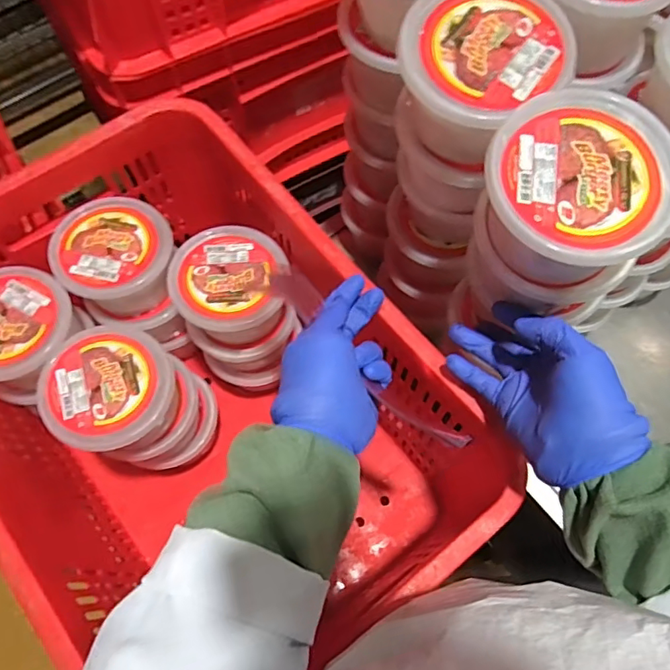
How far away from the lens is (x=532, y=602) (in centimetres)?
23.4

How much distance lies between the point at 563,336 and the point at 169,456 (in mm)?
448

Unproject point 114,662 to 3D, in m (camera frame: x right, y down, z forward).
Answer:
(-0.109, 0.164, 0.256)

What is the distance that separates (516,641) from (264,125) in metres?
0.768

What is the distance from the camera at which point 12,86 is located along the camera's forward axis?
1.857 m

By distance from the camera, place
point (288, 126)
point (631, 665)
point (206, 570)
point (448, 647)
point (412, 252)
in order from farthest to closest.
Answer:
point (288, 126)
point (412, 252)
point (206, 570)
point (448, 647)
point (631, 665)

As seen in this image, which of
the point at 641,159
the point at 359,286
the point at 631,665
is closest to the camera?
the point at 631,665

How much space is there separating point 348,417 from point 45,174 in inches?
15.41

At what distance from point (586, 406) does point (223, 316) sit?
1.156 feet

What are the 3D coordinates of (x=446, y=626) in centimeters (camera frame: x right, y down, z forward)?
(5.1, 13.3, 22.6)

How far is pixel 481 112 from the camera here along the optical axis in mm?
355

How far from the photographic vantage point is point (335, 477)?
32.1 centimetres

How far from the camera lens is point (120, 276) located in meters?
0.554

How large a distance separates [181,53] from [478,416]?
508mm

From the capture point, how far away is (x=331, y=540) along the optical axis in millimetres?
326

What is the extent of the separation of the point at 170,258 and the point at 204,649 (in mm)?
396

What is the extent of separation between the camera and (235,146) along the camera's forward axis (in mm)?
548

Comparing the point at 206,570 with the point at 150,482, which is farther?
the point at 150,482

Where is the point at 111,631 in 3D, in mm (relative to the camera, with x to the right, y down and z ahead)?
(-121, 163, 282)

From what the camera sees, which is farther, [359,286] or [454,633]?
[359,286]

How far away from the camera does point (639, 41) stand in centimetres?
46.0

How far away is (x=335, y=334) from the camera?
0.365m

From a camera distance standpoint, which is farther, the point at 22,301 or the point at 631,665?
the point at 22,301
